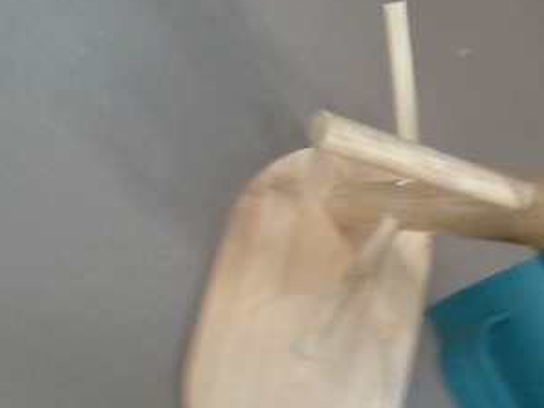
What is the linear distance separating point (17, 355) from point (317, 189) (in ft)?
0.63

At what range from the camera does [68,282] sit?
0.41 meters

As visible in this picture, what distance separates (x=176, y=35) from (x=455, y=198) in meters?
0.22

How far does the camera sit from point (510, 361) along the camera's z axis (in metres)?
0.22

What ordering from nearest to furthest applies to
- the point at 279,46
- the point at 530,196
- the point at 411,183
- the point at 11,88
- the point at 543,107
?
the point at 530,196
the point at 411,183
the point at 11,88
the point at 279,46
the point at 543,107

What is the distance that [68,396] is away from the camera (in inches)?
16.38

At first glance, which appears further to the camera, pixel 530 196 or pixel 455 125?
pixel 455 125

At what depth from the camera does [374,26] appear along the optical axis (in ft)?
1.48

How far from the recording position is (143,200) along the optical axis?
1.389 feet

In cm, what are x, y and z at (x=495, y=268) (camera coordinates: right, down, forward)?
(15.4, 4.4, 47.2)

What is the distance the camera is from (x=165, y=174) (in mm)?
426

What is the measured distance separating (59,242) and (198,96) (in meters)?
0.11

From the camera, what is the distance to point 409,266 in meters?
0.45

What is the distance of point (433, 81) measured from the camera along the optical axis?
46.0 cm

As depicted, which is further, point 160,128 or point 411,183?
point 160,128

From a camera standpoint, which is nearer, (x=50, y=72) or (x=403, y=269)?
(x=50, y=72)

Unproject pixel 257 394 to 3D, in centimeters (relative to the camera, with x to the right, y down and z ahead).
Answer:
(-0.9, 11.6, 43.1)

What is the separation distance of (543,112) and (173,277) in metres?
0.27

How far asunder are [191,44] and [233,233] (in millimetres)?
110

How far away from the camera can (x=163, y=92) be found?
1.394 ft

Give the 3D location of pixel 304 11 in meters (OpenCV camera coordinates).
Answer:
(0.021, -0.115, 0.442)

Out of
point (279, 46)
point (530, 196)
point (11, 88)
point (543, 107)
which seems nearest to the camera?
point (530, 196)
